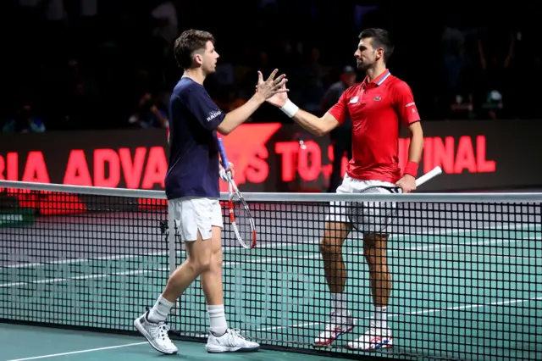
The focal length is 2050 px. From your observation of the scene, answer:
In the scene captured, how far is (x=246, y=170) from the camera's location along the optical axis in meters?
31.2

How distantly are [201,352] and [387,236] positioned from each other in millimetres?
1426

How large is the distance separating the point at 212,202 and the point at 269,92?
30.8 inches

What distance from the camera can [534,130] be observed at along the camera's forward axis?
122ft

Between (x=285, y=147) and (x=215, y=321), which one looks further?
(x=285, y=147)

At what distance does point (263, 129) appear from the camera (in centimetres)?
3172

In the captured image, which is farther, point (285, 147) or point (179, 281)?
point (285, 147)

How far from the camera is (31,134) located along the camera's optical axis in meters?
28.2

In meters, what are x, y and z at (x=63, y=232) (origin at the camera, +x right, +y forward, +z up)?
(-2.60, 25.70, -0.65)

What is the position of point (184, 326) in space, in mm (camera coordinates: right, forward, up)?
(-635, 14998, -1068)

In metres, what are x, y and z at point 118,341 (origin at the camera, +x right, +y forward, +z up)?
(-1.04, 14.01, -1.10)

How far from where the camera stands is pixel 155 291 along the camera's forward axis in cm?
1748

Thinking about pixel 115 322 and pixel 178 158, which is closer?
pixel 178 158

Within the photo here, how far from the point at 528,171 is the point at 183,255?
17270mm

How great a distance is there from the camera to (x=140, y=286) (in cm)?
1821

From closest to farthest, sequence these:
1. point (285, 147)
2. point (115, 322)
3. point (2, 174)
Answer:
1. point (115, 322)
2. point (2, 174)
3. point (285, 147)

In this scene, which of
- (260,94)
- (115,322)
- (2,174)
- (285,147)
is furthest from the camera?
(285,147)

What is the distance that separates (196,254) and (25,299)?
478 centimetres

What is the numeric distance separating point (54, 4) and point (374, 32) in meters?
20.2

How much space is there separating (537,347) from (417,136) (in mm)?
1755

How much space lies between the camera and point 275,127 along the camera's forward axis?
32.0 metres

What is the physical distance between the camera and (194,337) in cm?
1404

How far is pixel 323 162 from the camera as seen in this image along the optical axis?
33.0 m
